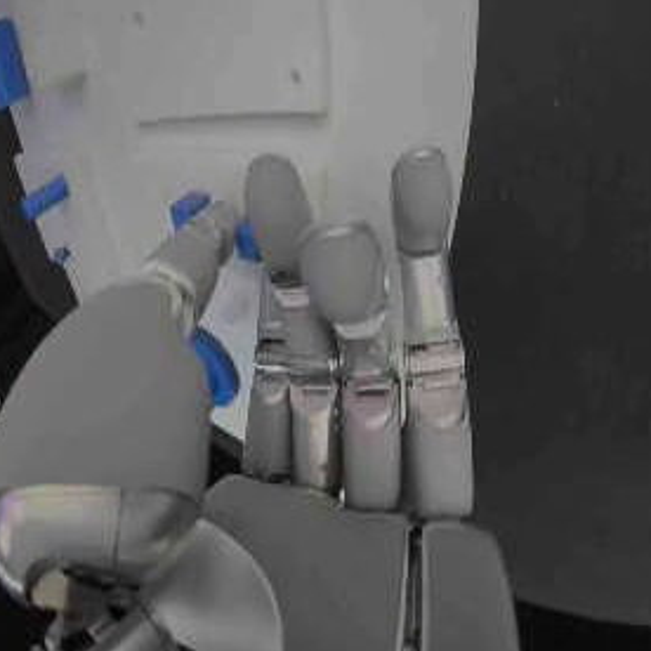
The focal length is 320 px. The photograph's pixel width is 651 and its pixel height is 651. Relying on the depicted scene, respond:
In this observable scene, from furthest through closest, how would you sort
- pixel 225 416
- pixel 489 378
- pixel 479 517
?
pixel 225 416 → pixel 479 517 → pixel 489 378

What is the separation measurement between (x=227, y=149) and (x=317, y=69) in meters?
0.051

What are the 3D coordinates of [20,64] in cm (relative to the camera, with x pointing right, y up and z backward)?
(-22.5, 16.4, -13.3)

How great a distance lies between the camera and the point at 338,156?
116 mm

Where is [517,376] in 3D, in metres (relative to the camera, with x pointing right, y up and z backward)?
(0.090, -0.019, -0.138)

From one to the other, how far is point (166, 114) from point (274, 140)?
55mm

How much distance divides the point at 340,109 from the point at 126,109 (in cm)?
12.2

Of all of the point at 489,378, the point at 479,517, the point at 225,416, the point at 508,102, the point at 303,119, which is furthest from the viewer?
the point at 225,416

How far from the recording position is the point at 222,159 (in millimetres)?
127

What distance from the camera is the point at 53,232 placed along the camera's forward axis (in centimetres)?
22.3

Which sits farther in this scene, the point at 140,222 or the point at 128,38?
the point at 140,222

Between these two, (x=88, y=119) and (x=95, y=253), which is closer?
(x=88, y=119)

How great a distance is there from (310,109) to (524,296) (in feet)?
0.329

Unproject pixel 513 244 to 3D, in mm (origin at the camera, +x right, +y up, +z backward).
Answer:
(71, 22, -111)

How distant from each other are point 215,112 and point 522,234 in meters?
0.125

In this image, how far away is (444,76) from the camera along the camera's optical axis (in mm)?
90

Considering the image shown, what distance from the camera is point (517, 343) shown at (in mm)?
130

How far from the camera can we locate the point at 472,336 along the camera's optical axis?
5.42 inches

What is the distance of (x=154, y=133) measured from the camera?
0.453 ft

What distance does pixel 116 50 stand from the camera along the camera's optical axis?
0.114 meters

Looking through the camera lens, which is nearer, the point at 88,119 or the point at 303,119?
the point at 303,119

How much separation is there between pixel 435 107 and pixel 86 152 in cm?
21.3

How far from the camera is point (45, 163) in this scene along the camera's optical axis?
0.567 feet
